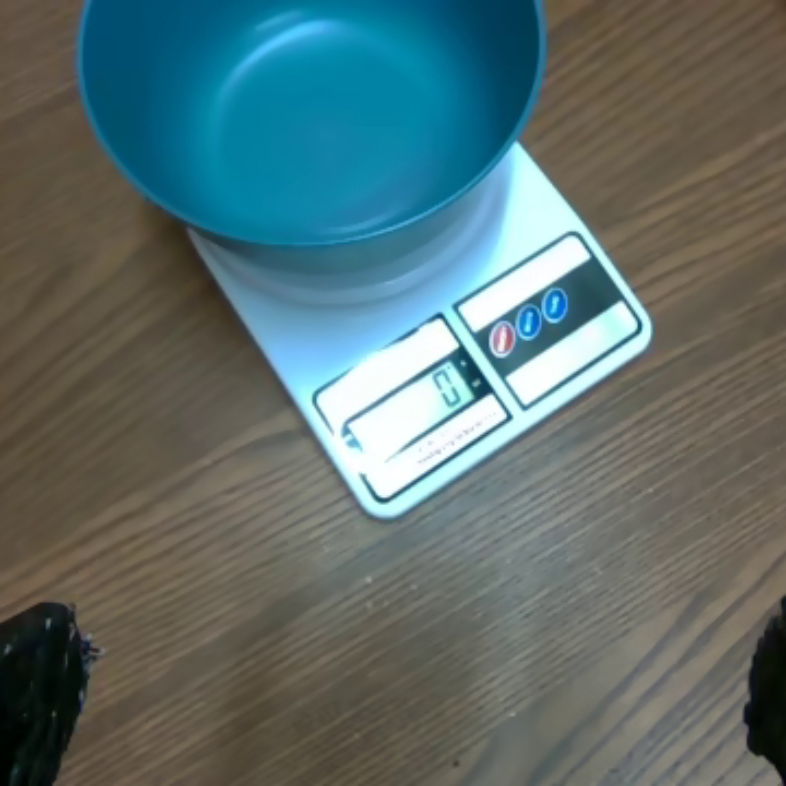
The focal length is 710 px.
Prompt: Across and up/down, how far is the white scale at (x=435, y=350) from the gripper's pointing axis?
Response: 0.2 cm to the right, then 4.6 cm down

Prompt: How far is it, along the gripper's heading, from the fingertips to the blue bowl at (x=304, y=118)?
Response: 26.4 cm

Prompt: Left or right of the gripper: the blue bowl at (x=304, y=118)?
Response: left

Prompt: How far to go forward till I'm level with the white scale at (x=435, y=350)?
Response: 21.4 cm

